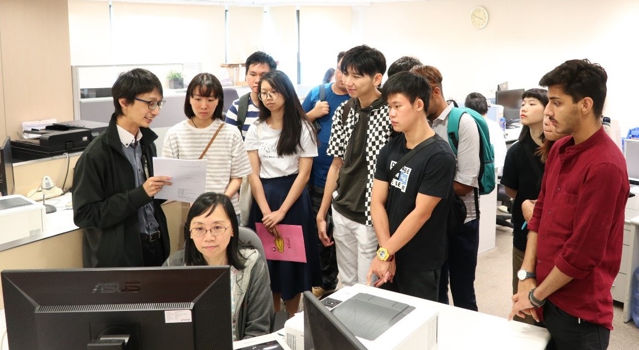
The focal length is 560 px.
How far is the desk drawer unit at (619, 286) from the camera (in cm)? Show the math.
Opposite edges: (623, 273), (618, 302)
Physical size parallel to the image plane ≈ 18.3 cm
Size in the image = sqrt((623 - 618)^2 + (302 - 273)^2) = 29 px
Distance = focal length * physical size / size in the image = 560 * 18.3 / 29 = 353.4 cm
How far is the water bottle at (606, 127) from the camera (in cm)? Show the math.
Opposite edges: (607, 116), (607, 134)
Physical size parallel to the image plane ≈ 8.2 cm
Size in the image = 134 - 116 = 18 px
Distance = focal length * physical size / size in the image = 560 * 8.2 / 18 = 255.1 cm
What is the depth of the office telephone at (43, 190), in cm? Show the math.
Opposite edges: (29, 198), (50, 176)
Physical size parallel to the image plane ≈ 17.7 cm
Size in the image = sqrt((50 - 29)^2 + (198 - 176)^2) = 30 px
Distance = focal length * physical size / size in the image = 560 * 17.7 / 30 = 330.4 cm
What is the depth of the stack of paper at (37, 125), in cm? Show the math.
Opposite edges: (21, 126), (57, 122)
Physical size parallel to the image plane ≈ 28.6 cm
Size in the image = sqrt((57 - 21)^2 + (126 - 122)^2) = 36 px
Distance = focal length * physical size / size in the image = 560 * 28.6 / 36 = 444.9 cm
